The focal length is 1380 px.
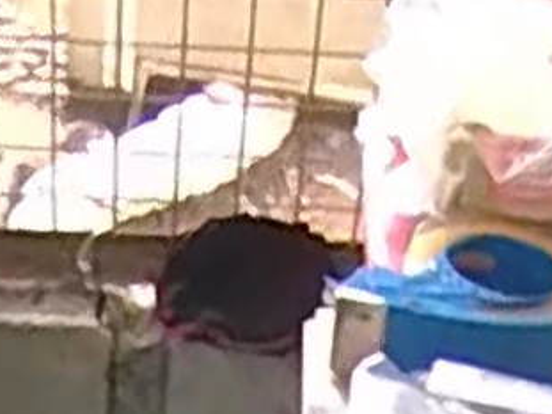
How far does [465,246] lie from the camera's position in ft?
3.00

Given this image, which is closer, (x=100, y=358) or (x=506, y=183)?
(x=506, y=183)

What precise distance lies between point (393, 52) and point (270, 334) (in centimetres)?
29.0

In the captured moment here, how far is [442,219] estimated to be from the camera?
93.2cm

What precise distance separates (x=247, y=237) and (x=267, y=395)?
15.7 cm

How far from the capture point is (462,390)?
2.544 feet

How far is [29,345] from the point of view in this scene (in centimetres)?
122.2

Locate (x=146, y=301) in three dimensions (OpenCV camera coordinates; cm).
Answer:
(-11.7, 8.5, 124.7)

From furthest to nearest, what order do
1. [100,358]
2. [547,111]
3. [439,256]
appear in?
[100,358] → [547,111] → [439,256]

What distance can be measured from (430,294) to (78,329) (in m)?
0.46

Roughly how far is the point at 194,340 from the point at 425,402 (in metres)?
0.50

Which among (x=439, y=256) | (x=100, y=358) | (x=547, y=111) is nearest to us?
(x=439, y=256)

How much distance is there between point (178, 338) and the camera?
122.0 cm

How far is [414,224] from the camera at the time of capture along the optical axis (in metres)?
0.97

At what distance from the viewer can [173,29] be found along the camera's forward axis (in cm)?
115.3

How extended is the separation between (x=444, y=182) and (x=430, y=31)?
170 millimetres

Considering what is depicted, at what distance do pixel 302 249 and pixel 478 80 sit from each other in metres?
0.26

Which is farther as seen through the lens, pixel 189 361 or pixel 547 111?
pixel 189 361

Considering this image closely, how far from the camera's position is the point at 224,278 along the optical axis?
1219mm

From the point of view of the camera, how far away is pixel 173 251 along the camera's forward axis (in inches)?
49.36

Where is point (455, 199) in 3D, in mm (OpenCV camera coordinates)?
(118, -5, 925)

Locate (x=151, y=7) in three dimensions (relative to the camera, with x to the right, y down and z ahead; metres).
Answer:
(-0.102, -0.164, 1.130)
